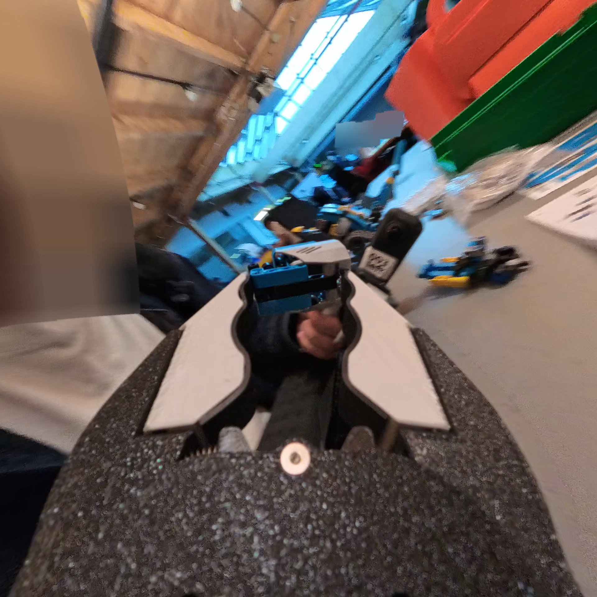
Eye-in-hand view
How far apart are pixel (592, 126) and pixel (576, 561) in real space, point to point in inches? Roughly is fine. I'd say 20 inches.
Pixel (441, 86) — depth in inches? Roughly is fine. 22 inches or so.
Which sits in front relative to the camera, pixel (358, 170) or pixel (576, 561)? Closer: pixel (576, 561)
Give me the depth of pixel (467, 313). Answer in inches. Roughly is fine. Pixel (467, 313) sits about 10 inches away.
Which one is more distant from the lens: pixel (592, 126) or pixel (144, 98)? It would be pixel (144, 98).
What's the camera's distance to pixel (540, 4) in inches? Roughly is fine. 18 inches, roughly.
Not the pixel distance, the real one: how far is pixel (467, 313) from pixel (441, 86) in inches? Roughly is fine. About 24 inches, straight-line.
